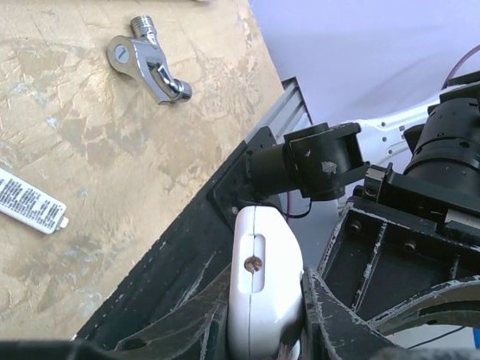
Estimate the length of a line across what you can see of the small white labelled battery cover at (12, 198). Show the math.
Real span ≈ 2.3 cm
Endpoints: (5, 213), (21, 180)
Span in the image = √((21 - 5)² + (213 - 180)²) = 37 px
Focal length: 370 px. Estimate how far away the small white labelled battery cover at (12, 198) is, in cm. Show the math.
Distance = focal length × real span / span in the image = 370 × 2.3 / 37 = 23.0 cm
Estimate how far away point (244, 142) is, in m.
0.501
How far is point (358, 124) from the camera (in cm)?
42.5
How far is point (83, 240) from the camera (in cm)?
26.7
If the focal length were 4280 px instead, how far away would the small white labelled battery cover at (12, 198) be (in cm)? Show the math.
Distance = focal length × real span / span in the image = 4280 × 2.3 / 37 = 266.1 cm
